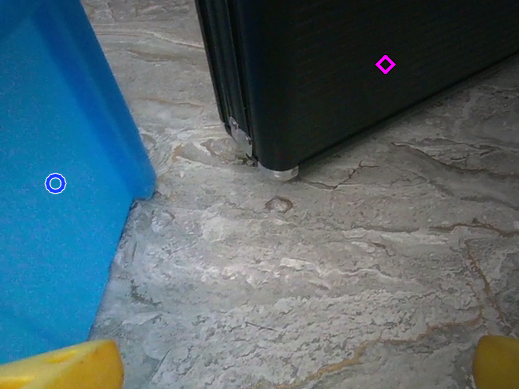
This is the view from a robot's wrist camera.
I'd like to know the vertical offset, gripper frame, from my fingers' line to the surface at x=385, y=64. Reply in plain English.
Looking through the wrist camera, the vertical separation between the gripper's forward line and the surface at x=385, y=64 is 3 inches up.
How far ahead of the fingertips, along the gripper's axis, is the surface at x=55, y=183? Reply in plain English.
In the pointing direction, the distance still to close between the jaws and the surface at x=55, y=183 is 2 inches.
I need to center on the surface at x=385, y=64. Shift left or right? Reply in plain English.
For alignment with the surface at x=385, y=64, the direction of travel is right.
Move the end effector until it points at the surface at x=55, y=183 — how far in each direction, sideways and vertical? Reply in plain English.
For the TCP to aim directly at the surface at x=55, y=183, the required in-plane correction is 3 inches left and 1 inch up.
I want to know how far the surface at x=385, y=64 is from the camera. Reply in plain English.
Along the camera's viewing axis, the surface at x=385, y=64 is 7 inches out.
